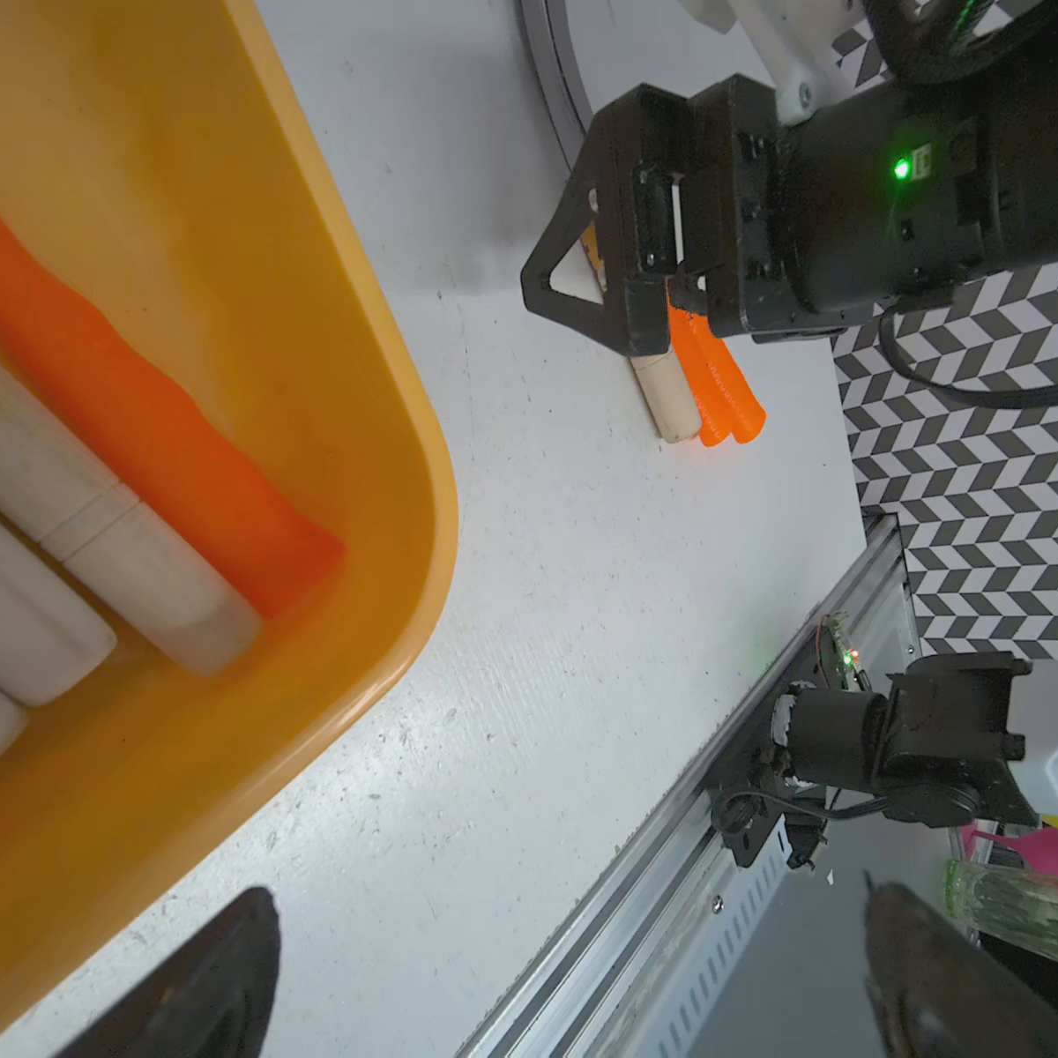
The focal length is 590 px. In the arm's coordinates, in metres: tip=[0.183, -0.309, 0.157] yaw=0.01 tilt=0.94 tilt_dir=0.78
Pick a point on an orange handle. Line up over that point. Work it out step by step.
Orange handle: pixel (118, 402)
Where the gripper would land: (234, 760)
Offset right in the image: about -0.044 m
Offset up in the image: about 0.090 m
Image right, in the arm's axes = (cos(yaw), sin(yaw)) = (cos(0.01), sin(0.01)) = (1.000, 0.010)
Image up, in the arm's axes = (-sin(yaw), cos(yaw)) = (-0.010, 1.000)
Move = offset right * image right + offset up * image up = -0.044 * (1.000, 0.010) + 0.090 * (-0.010, 1.000) = (-0.045, 0.090) m
New position = tip + move = (0.183, -0.309) + (-0.045, 0.090) = (0.138, -0.219) m
Distance to move = sqrt((-0.045)^2 + 0.090^2) = 0.101 m
Lined up to begin with (within 0.02 m)? 0.101 >= 0.02, so no
